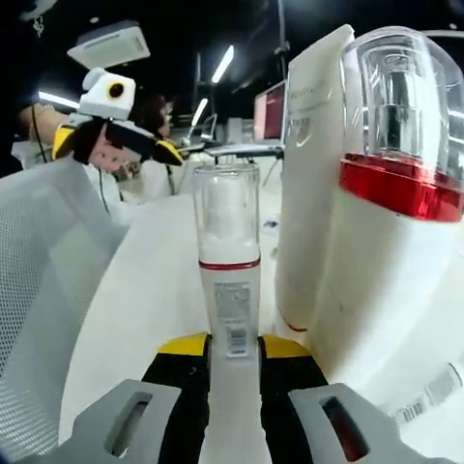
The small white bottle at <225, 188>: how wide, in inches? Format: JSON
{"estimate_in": 1.0}

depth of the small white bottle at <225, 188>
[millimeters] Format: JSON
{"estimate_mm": 72}

